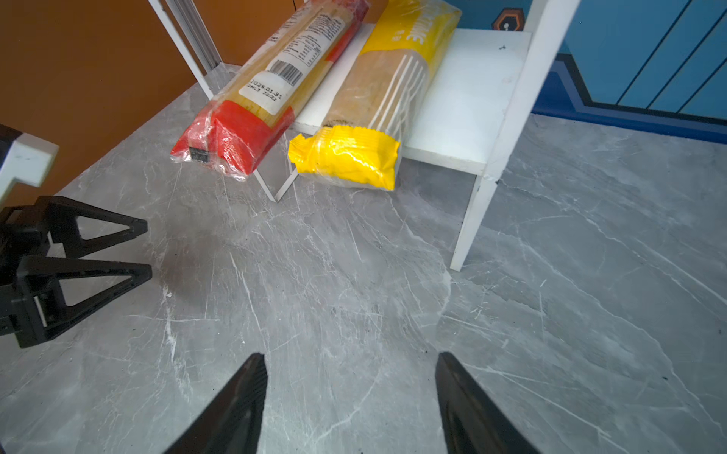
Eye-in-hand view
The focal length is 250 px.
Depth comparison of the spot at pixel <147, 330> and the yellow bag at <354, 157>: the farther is the spot at pixel <147, 330>.
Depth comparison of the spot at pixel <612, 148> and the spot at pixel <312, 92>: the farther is the spot at pixel <612, 148>.
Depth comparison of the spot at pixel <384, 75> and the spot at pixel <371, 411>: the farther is the spot at pixel <371, 411>.
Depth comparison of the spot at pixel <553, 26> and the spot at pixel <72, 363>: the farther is the spot at pixel <72, 363>.
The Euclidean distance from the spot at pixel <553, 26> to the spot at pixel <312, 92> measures 7.9 inches.
